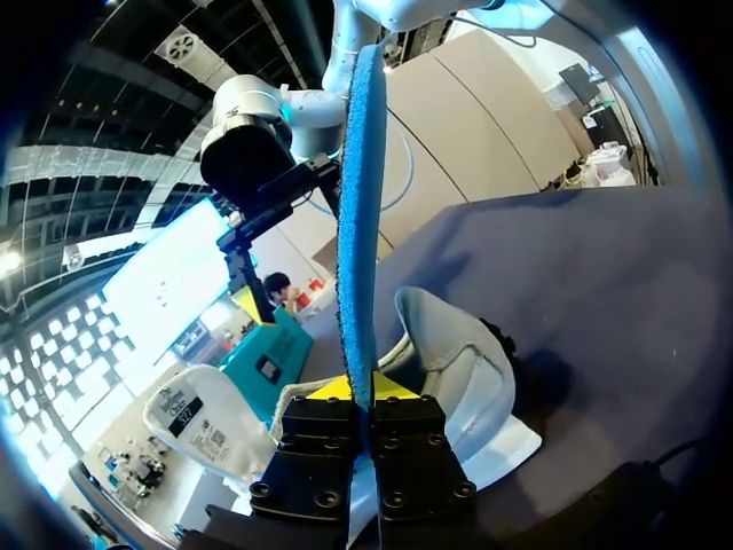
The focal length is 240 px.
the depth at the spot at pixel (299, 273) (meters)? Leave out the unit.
2.421
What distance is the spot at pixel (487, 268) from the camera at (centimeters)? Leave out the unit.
32.4
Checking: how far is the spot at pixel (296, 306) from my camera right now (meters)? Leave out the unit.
1.913
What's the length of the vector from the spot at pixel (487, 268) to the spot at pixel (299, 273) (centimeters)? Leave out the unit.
226.2
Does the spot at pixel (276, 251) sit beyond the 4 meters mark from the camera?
no
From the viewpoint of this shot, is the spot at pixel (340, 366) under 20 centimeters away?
no
